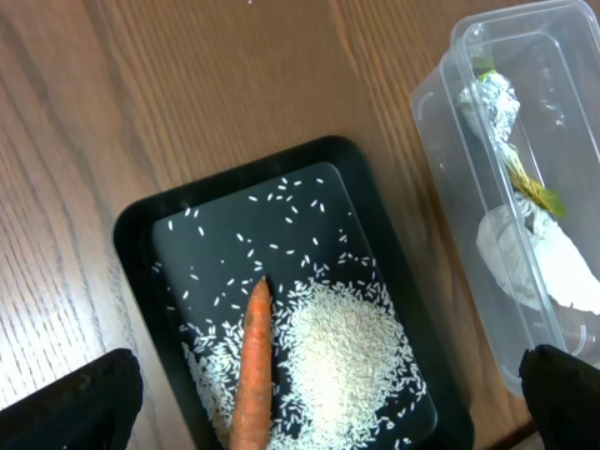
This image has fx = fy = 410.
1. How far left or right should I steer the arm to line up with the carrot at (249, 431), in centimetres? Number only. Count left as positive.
5.5
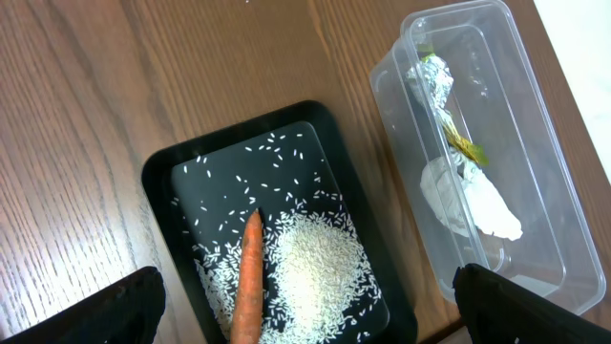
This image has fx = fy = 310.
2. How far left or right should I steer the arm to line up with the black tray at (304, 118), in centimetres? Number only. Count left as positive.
0.3
